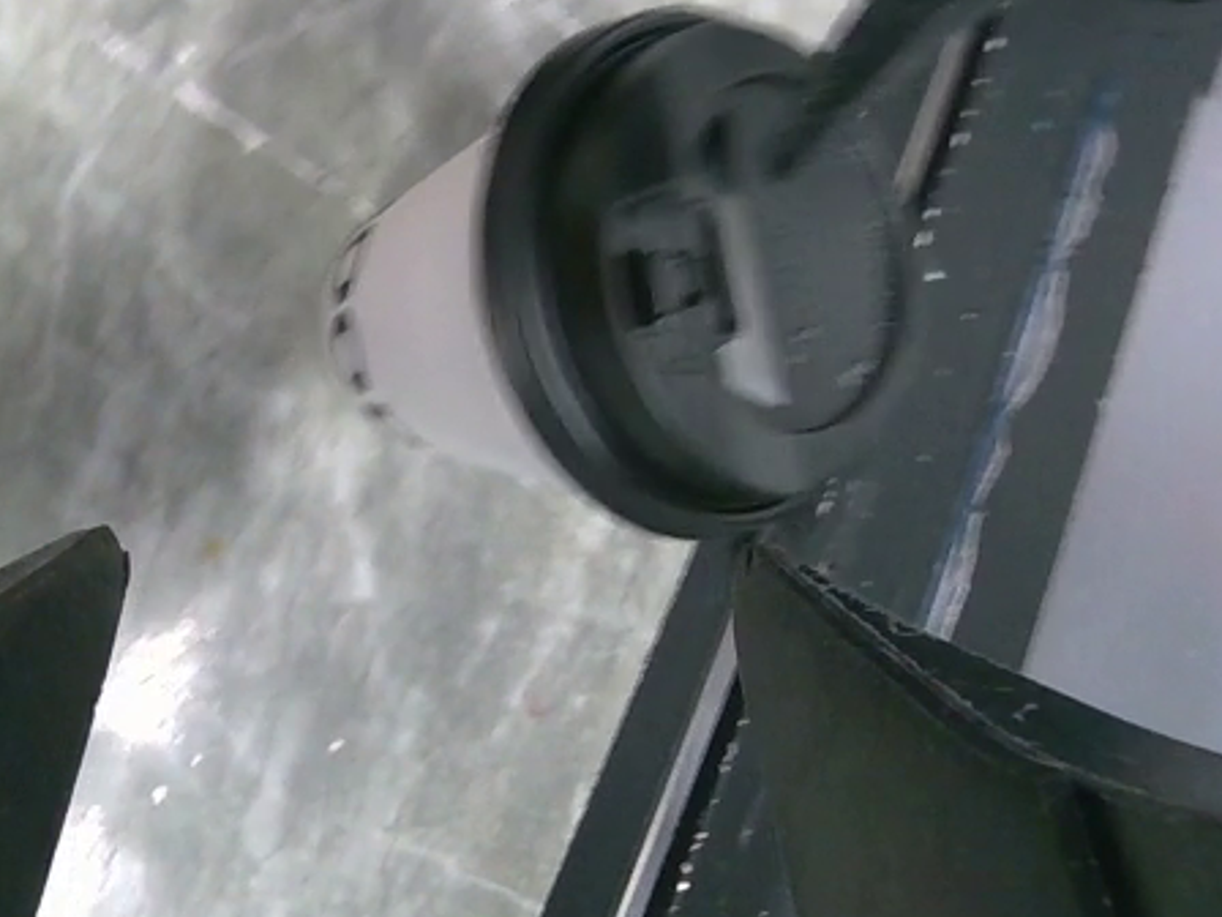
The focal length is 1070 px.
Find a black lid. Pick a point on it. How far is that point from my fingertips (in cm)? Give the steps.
Where the fingertips would meet: at (423, 568), depth ≈ 14.9 cm
Black lid: at (696, 312), depth ≈ 16.8 cm
Ahead = object depth - fingertip depth = 16.8 - 14.9 = 1.9 cm
Right of the fingertips ≈ 4.2 cm
Down from the fingertips ≈ -3.8 cm
Straight-line distance = sqrt(ahead^2 + right^2 + down^2) = sqrt(1.9^2 + 4.2^2 + (-3.8)^2) = 6.0 cm
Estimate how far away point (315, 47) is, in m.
0.27
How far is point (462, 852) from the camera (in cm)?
28.9
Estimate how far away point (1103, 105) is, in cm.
41.0
